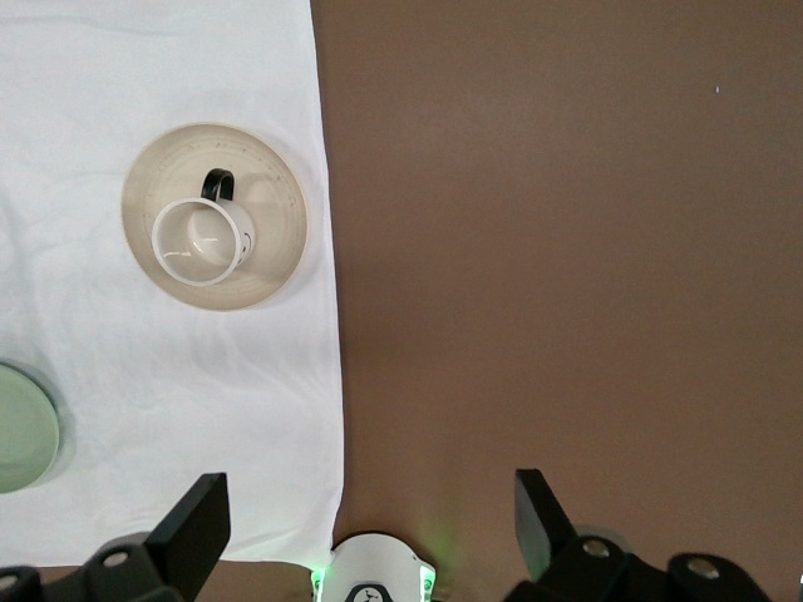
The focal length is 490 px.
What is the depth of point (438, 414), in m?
0.674
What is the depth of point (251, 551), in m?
0.721
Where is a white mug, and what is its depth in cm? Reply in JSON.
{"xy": [200, 242], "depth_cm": 60.2}
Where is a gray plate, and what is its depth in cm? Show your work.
Position in the image: (270, 269)
Opposite edges: (145, 147), (283, 285)
Apparent size = sqrt((283 - 145)**2 + (285 - 147)**2) = 195 px
Real size ~ 22.6 cm
Distance from the camera = focal length * real size / apparent size = 490 * 22.6 / 195 = 56.8 cm
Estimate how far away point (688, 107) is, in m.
0.582
